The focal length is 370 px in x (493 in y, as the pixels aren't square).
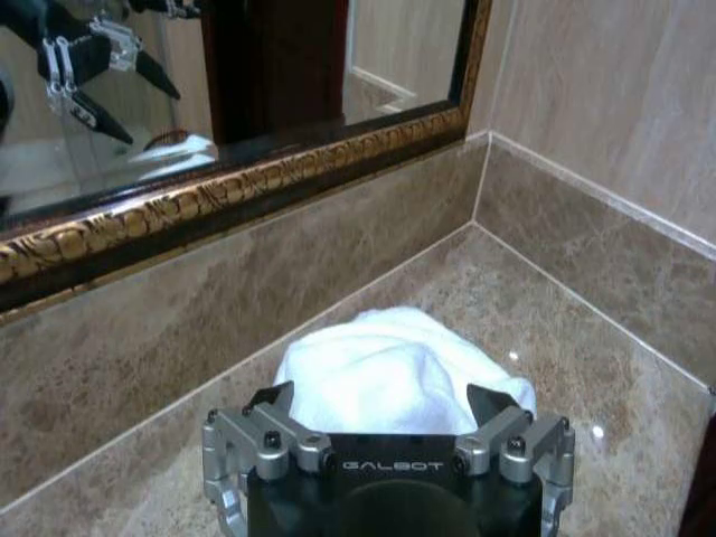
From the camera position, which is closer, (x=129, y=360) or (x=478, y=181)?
(x=129, y=360)

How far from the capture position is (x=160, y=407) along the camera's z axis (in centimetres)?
35.5

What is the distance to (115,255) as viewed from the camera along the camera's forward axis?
0.274m

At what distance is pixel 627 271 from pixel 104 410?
603 mm

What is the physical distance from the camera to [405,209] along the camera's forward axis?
498 millimetres

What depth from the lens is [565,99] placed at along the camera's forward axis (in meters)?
0.497

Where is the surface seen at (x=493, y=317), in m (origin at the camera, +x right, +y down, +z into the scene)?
(0.181, 0.043, 0.491)

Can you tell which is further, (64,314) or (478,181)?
(478,181)

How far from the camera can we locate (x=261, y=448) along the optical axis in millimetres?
121

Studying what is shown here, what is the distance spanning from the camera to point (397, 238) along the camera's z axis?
1.677 ft

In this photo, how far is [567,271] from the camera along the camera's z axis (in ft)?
1.750

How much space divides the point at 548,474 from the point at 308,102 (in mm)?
854

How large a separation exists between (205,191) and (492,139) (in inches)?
17.90

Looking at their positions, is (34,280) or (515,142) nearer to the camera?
(34,280)

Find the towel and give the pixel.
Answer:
(392, 375)

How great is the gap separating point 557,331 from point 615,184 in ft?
0.538

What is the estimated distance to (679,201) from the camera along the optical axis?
43.1cm

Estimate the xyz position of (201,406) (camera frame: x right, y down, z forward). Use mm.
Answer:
(-159, 100, 367)
